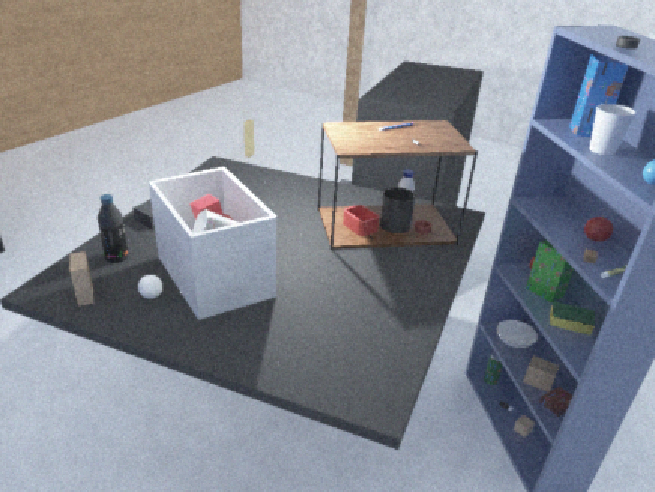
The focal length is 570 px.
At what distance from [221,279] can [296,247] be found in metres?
0.356

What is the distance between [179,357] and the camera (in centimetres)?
118.3

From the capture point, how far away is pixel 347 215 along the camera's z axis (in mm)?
1656

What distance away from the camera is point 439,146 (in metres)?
1.520

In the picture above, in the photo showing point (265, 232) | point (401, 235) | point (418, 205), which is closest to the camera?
point (265, 232)

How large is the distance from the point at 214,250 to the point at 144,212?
0.500 meters

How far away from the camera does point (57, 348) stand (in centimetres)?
224.5

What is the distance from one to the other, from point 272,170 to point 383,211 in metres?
0.534

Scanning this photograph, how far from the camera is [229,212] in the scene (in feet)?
4.957

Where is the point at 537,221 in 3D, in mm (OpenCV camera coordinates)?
(611, -69, 1728)

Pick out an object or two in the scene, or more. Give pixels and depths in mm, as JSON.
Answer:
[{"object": "box", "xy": [81, 279], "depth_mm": 1278}, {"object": "tray", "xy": [358, 226], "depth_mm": 1627}, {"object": "bottle", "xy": [111, 230], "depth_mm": 1424}, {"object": "mug", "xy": [397, 211], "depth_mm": 1624}]

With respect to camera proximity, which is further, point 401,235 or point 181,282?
point 401,235

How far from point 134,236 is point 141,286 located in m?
0.317

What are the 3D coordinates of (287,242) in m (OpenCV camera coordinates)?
(-0.112, -0.008, 1.605)

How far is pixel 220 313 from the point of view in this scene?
1.317 metres

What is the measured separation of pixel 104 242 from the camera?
144.5 centimetres

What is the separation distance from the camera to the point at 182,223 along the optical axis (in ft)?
4.020

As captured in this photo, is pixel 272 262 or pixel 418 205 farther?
pixel 418 205
